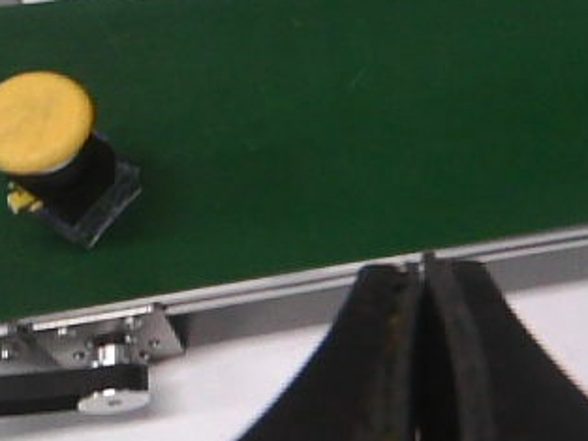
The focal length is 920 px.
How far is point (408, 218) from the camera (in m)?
0.37
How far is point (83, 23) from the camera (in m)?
0.41
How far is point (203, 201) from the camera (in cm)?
37.0
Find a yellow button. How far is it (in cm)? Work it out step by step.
Location: (32, 124)
Endpoints: (32, 72), (32, 173)
Size in the image = 173 − 72 = 101 px
Actual size ≈ 3.6 cm
Distance from the camera = focal length × actual size / size in the image = 920 × 3.6 / 101 = 32.8 cm
